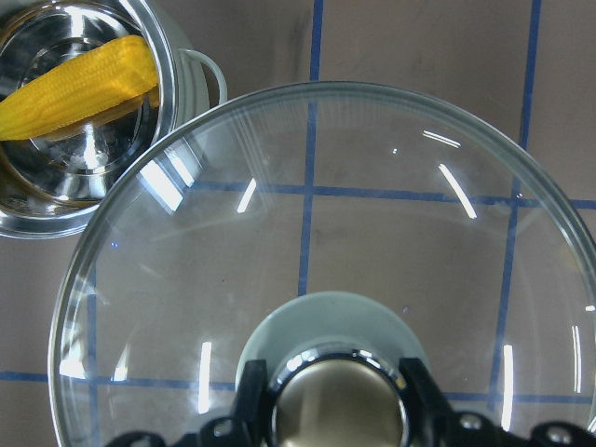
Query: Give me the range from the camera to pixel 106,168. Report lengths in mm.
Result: Approximately 435 millimetres.
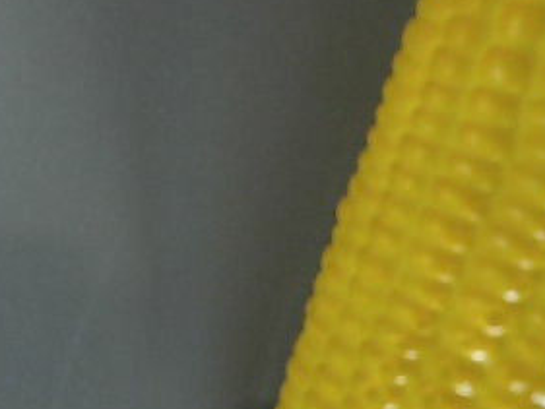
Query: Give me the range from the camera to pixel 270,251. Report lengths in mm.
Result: Approximately 158 millimetres.
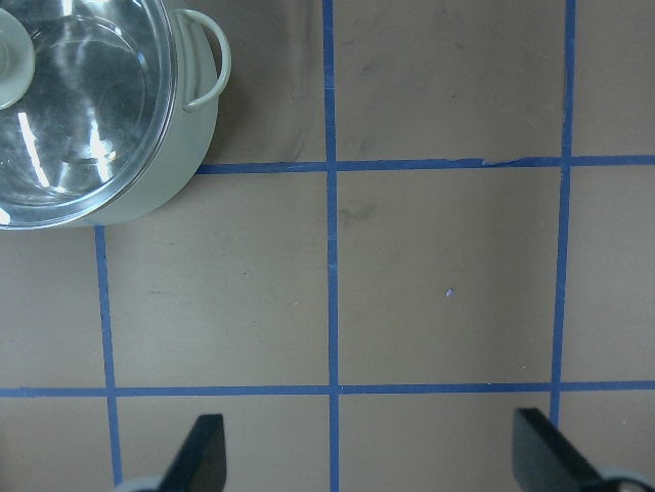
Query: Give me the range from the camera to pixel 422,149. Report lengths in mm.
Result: Approximately 477 millimetres.
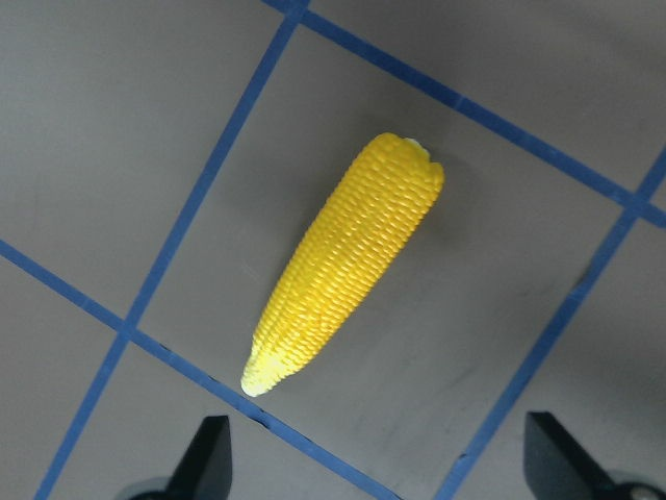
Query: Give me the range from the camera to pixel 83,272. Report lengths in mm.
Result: Approximately 332 millimetres.
